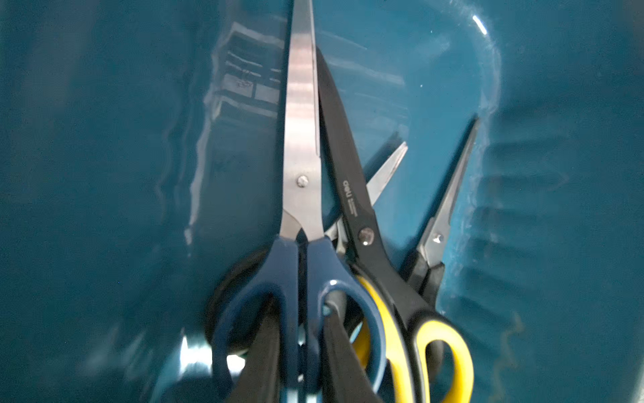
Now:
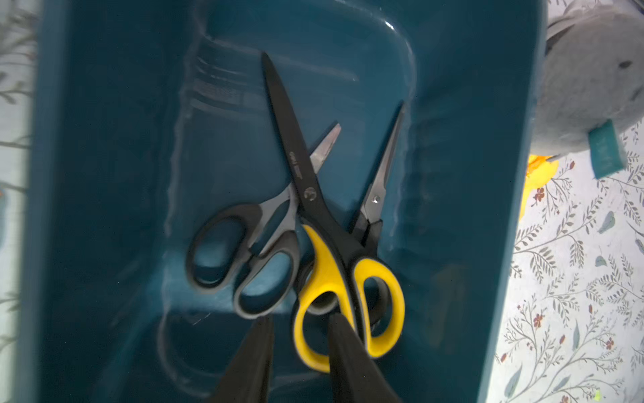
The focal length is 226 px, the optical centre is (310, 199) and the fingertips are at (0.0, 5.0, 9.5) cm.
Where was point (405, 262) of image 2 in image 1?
[467, 315]
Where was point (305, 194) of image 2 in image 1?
[360, 235]
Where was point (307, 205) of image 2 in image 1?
[361, 250]
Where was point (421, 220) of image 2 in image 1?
[491, 264]
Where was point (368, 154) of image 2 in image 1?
[431, 177]
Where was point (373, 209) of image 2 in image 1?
[434, 250]
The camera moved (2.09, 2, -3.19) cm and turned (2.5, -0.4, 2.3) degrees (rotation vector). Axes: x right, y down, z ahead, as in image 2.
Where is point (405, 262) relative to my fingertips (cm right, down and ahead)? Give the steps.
In image 1: (467, 315)
Lens distortion: small
With the camera's turn undone = (467, 315) rotated by (-2.5, 0.4, -2.3) degrees = (478, 322)
Disparity in x = 478 - 405 = 73 px
Pixels from centre = 478 - 310 = 168 px
Depth = (focal length × move right - pixels from centre × move ahead) / disparity = (226 × 2.09 - 168 × (-3.19)) / 73 = (472.34 - (-535.92)) / 73 = 1008.26 / 73 = 13.8 cm
Right of the camera ≈ 5.8 cm
Down from the camera ≈ 3.6 cm
From the fingertips = (right, down, depth) - fingertips = (5.8, 3.6, 13.8) - (0.0, 5.0, 9.5) = (5.8, -1.4, 4.3) cm
Would the fingertips close on that exact spot? no
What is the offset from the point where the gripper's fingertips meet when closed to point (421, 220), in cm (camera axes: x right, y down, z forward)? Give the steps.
In image 1: (491, 264)
Lens distortion: small
With the camera's turn undone = (491, 264) rotated by (-2.5, 0.4, -2.3) degrees = (499, 268)
Disparity in x = 499 - 421 = 78 px
Pixels from centre = 499 - 310 = 189 px
Depth = (focal length × move right - pixels from centre × move ahead) / disparity = (226 × 2.09 - 189 × (-3.19)) / 78 = (472.34 - (-602.91)) / 78 = 1075.25 / 78 = 13.8 cm
Right of the camera = (x - centre x) × depth / focal length = (421 - 310) × 13.8 / 226 = 6.8 cm
Down from the camera = (y - centre y) × depth / focal length = (220 - 199) × 13.8 / 226 = 1.3 cm
From the fingertips = (right, down, depth) - fingertips = (6.8, 1.3, 13.8) - (0.0, 5.0, 9.5) = (6.8, -3.7, 4.3) cm
Would the fingertips close on that exact spot? no
